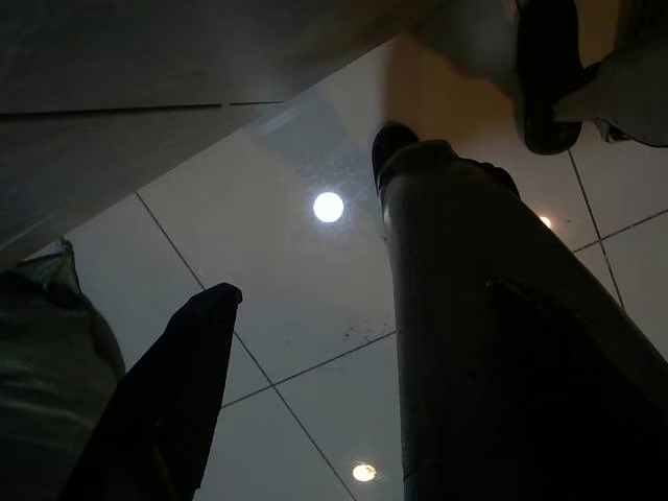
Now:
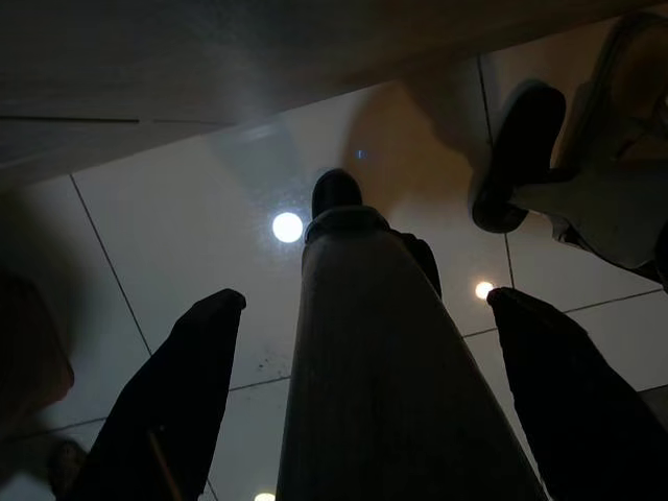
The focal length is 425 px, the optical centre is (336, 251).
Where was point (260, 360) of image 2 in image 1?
[346, 330]
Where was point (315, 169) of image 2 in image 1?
[362, 130]
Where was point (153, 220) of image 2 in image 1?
[219, 218]
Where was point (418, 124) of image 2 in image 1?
[453, 61]
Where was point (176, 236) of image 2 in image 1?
[243, 228]
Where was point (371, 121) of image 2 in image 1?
[405, 70]
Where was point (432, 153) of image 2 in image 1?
[473, 87]
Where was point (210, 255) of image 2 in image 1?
[278, 239]
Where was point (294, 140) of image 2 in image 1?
[334, 108]
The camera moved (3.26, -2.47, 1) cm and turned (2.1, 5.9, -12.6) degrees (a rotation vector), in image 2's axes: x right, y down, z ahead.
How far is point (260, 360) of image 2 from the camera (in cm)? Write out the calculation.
In image 1: (346, 330)
Lens distortion: small
Without the rotation = (346, 330) rotated by (-2.1, -5.9, 12.6) degrees = (283, 342)
Parallax in x = 283 - 260 = 23 px
Pixels from centre = 283 - 336 = -53 px
Depth = (focal length × move right - pixels from centre × move ahead) / parallax = (425 × 3.26 - (-53) × 1) / 23 = (1385.5 - (-53)) / 23 = 1438.5 / 23 = 62.5 cm
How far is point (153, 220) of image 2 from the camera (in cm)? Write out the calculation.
In image 1: (219, 218)
Lens distortion: small
Without the rotation = (219, 218) rotated by (-2.1, -5.9, 12.6) degrees = (180, 202)
Parallax in x = 180 - 153 = 27 px
Pixels from centre = 180 - 336 = -156 px
Depth = (focal length × move right - pixels from centre × move ahead) / parallax = (425 × 3.26 - (-156) × 1) / 27 = (1385.5 - (-156)) / 27 = 1541.5 / 27 = 57.1 cm
